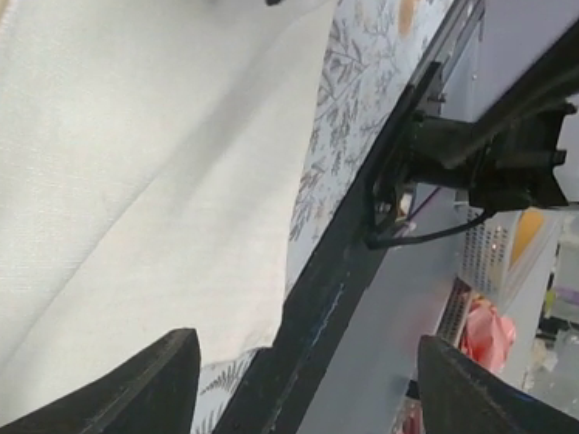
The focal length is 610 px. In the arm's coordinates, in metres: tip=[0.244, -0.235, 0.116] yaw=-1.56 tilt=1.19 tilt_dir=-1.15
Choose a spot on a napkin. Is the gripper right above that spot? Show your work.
Napkin: pixel (61, 129)
Going straight down, the gripper lands at: (10, 269)
Offset right in the picture ≈ 0.028 m
Offset up in the picture ≈ 0.036 m
Picture right, in the arm's axes = (cos(yaw), sin(yaw)) = (cos(-1.56), sin(-1.56)) = (0.011, -1.000)
Picture up, in the arm's axes = (-sin(yaw), cos(yaw)) = (1.000, 0.011)
Move = offset right × picture right + offset up × picture up = 0.028 × (0.011, -1.000) + 0.036 × (1.000, 0.011) = (0.036, -0.028) m
Goal = tip + move = (0.244, -0.235) + (0.036, -0.028) = (0.280, -0.263) m
Distance to move = √(0.036² + (-0.028)²) = 0.046 m
Lined up (within 0.02 m)? 0.046 ≥ 0.02, so no
